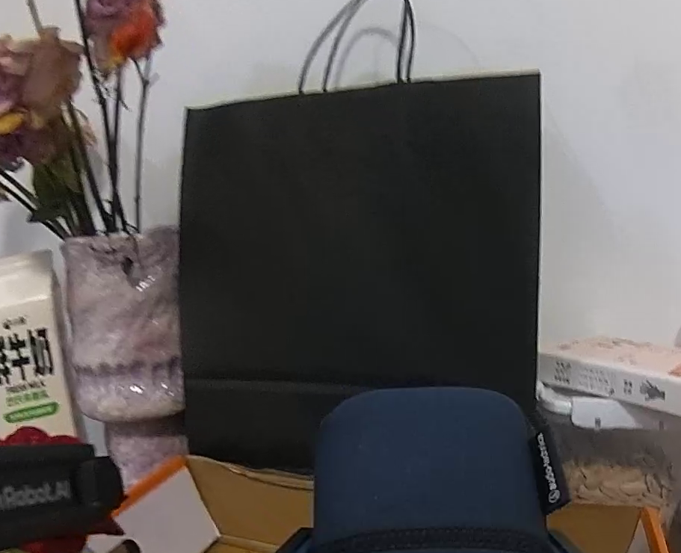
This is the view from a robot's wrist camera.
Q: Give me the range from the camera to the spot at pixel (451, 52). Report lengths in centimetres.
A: approximately 42.9 cm
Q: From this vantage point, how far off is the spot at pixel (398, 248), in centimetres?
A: approximately 33.9 cm
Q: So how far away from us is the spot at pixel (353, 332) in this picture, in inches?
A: approximately 13.9 in
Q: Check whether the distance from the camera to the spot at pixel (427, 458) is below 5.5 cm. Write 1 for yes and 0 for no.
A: 0
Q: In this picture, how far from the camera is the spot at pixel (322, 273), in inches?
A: approximately 14.2 in
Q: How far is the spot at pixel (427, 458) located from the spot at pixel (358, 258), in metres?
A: approximately 0.232 m
